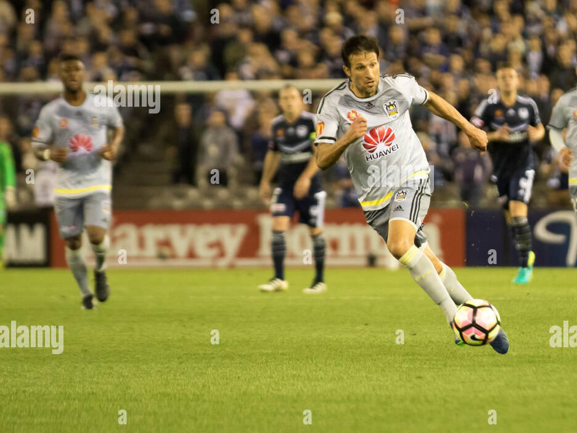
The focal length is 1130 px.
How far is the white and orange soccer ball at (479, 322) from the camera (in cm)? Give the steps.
Edges: (452, 322), (500, 321)
Real span ≈ 30.0 cm
Span in the image = √((500 - 452)² + (322 - 321)²) = 48 px
Depth = focal length × real span / span in the image = 1130 × 30.0 / 48 = 706.2 cm
